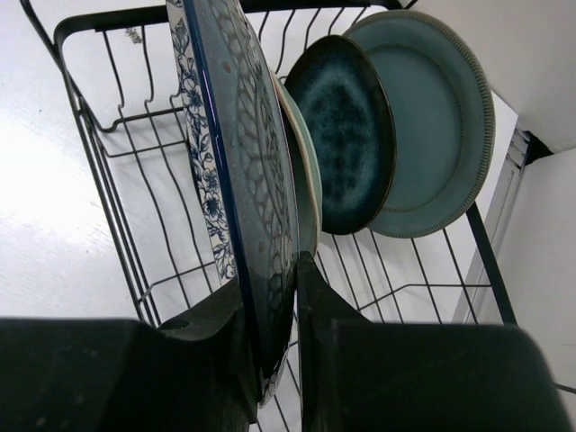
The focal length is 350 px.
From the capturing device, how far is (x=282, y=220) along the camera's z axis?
11.2 cm

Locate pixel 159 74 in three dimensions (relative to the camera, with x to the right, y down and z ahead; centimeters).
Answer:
(-15.4, -15.8, 39.8)

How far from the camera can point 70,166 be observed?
352mm

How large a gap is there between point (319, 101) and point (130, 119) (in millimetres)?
203

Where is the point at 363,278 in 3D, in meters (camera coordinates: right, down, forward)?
(0.086, 0.084, 0.454)

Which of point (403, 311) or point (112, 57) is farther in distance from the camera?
point (403, 311)

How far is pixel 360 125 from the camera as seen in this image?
0.344m

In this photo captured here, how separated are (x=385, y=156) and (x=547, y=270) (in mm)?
388

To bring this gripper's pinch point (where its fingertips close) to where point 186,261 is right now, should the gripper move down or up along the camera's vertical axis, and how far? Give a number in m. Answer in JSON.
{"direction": "down", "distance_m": 0.033}

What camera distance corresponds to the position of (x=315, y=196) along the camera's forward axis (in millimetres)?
244

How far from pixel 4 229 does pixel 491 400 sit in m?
0.412

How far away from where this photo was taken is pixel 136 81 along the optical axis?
0.387 metres

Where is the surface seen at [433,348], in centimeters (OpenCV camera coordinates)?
(1.3, 1.3, 3.2)

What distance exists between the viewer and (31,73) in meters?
0.350

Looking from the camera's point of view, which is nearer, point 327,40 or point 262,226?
point 262,226

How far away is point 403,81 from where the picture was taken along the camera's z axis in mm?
331

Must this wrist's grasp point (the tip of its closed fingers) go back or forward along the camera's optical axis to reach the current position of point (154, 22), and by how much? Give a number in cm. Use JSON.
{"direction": "forward", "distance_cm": 10.6}

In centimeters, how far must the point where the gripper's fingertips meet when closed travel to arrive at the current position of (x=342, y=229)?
24.4

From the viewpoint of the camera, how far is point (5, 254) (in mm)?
322

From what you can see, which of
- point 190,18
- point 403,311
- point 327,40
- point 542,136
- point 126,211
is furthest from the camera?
point 542,136

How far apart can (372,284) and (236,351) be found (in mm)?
407

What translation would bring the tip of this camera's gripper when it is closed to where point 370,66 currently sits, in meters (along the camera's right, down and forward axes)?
(0.071, -0.148, 0.160)

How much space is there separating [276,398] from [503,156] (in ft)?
1.758

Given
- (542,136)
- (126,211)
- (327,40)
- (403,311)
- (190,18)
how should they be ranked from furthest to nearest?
1. (542,136)
2. (403,311)
3. (126,211)
4. (327,40)
5. (190,18)

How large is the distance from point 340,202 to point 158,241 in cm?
19.9

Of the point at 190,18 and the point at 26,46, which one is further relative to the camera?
the point at 26,46

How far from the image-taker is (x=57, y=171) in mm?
347
